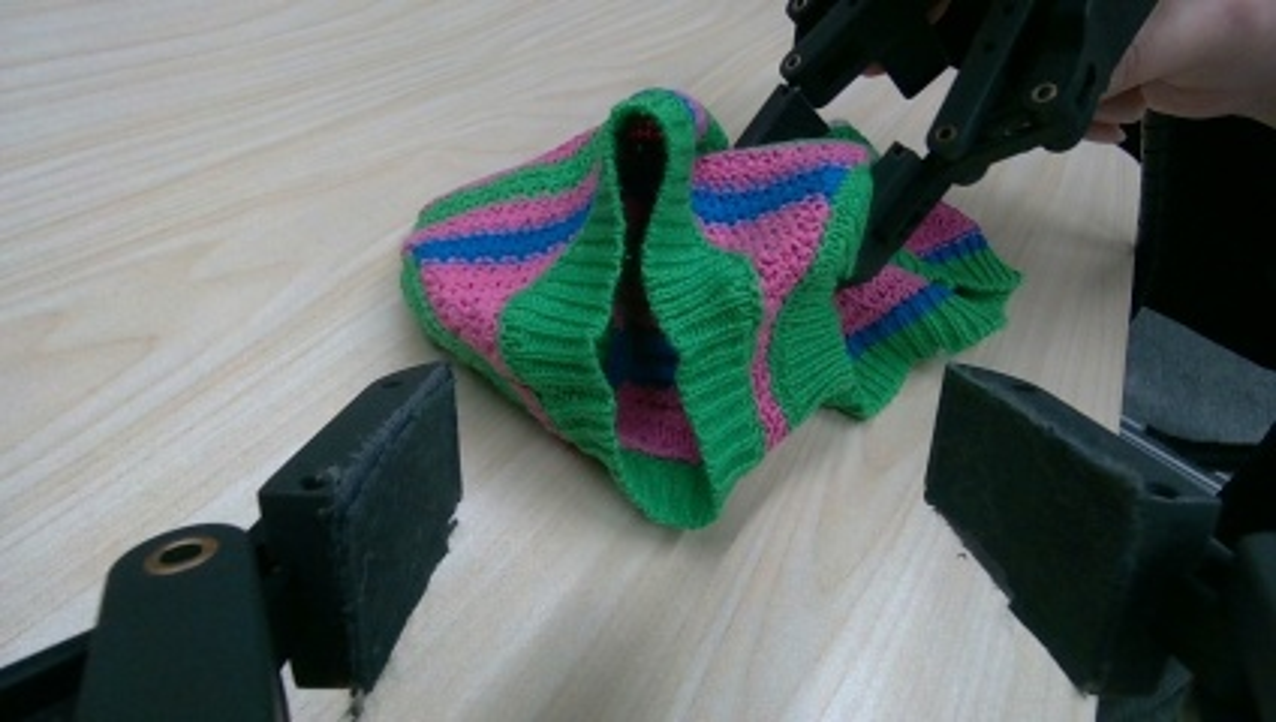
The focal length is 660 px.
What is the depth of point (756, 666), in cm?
14.4
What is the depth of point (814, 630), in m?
0.152
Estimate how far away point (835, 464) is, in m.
0.186
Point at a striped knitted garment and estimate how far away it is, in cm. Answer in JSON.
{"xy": [678, 323], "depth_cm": 14.3}
